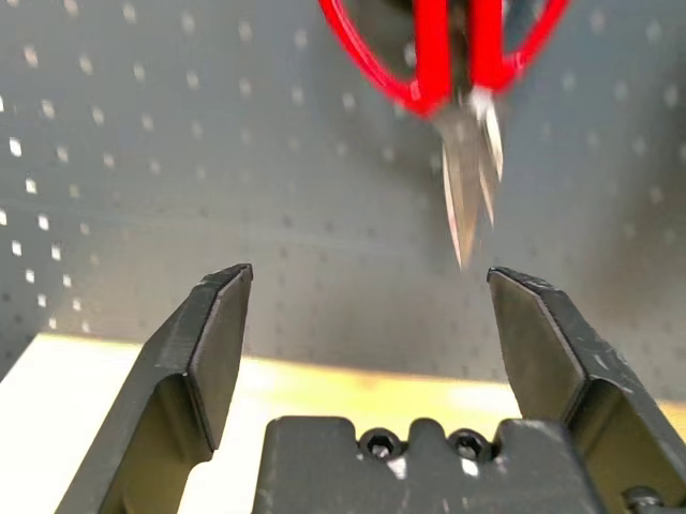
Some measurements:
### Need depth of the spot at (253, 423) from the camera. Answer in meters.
About 0.293 meters.

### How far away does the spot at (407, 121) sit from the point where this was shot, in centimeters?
About 20.1 centimeters.

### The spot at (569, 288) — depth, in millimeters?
About 268 millimeters.

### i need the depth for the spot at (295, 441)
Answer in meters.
About 0.064 meters.

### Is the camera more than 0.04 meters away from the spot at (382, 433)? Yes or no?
Yes.

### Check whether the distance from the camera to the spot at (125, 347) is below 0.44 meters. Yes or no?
Yes.

